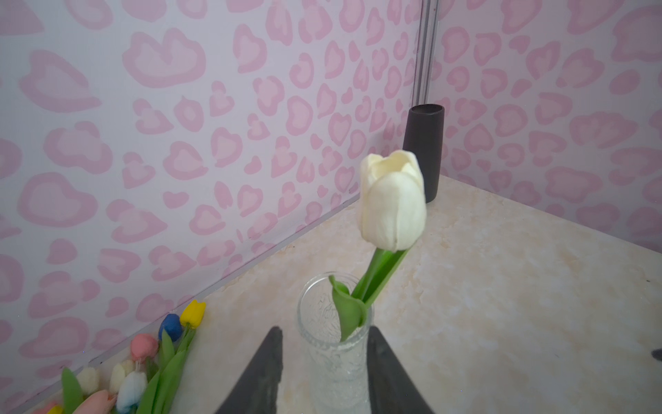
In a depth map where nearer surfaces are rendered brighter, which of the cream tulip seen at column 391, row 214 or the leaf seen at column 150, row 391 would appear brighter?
the cream tulip
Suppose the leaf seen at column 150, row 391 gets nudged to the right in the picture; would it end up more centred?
yes
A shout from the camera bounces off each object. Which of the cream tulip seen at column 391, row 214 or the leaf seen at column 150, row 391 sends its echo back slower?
the leaf
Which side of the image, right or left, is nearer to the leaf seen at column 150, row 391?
left
